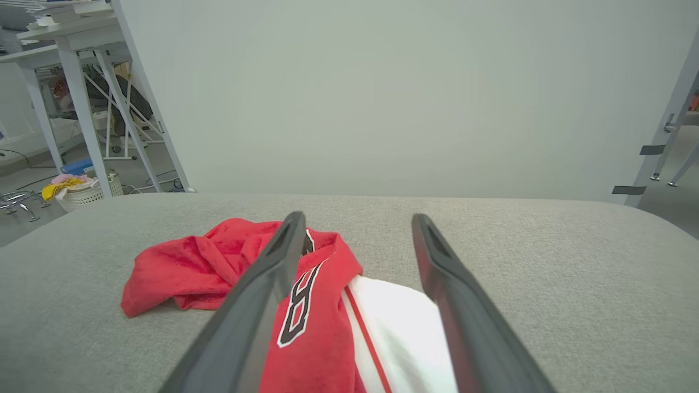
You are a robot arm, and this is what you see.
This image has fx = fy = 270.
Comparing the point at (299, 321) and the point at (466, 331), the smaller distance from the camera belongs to the point at (466, 331).
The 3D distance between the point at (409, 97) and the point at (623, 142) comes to 0.44 metres.
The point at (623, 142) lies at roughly 0.52 metres from the camera.
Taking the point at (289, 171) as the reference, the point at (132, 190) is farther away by 0.78 metres.
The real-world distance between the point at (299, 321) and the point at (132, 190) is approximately 1.79 metres.
